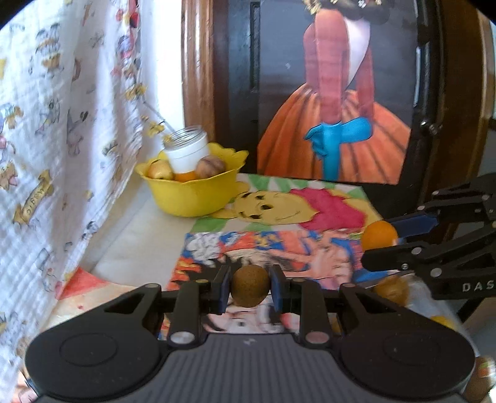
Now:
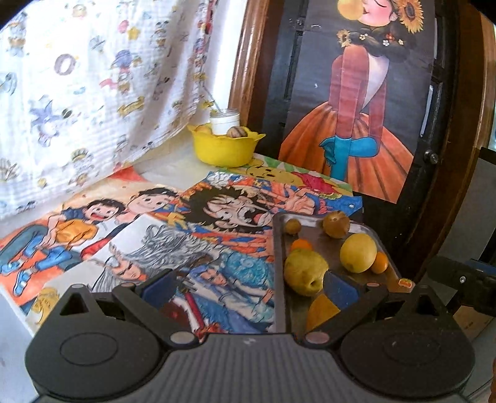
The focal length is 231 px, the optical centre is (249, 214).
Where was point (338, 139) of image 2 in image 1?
[325, 126]
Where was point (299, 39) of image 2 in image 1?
[256, 12]
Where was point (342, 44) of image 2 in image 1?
[311, 10]
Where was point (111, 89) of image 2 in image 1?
out of view
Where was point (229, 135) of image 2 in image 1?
[200, 175]
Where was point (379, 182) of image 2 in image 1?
[377, 166]
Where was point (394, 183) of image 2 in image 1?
[393, 164]
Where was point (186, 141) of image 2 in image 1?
[140, 186]
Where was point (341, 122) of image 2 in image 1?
[326, 106]
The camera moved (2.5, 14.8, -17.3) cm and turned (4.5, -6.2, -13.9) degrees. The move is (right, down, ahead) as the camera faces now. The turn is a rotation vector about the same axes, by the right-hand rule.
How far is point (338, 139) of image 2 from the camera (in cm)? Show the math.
Match in image 1: (325, 126)
Lens distortion: too large to triangulate
Depth ≈ 87.2 cm
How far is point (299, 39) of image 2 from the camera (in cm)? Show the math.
Match in image 1: (256, 12)
Lens distortion: too large to triangulate
Depth ≈ 72.4 cm
